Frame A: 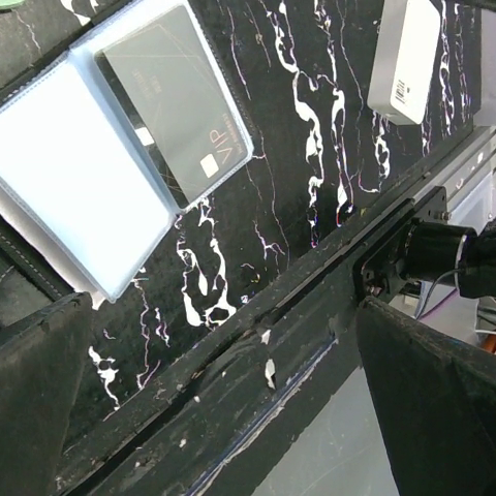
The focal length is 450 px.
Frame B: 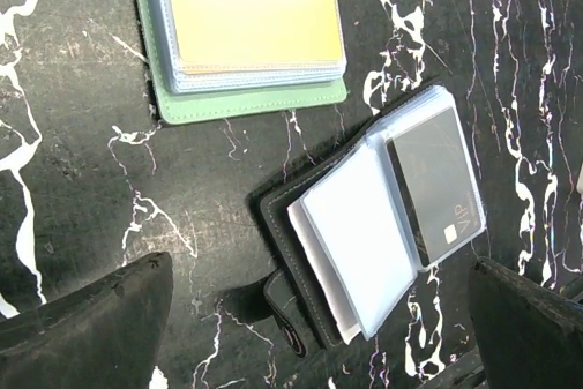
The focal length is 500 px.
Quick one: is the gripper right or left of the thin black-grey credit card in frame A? right
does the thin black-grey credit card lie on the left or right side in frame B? right
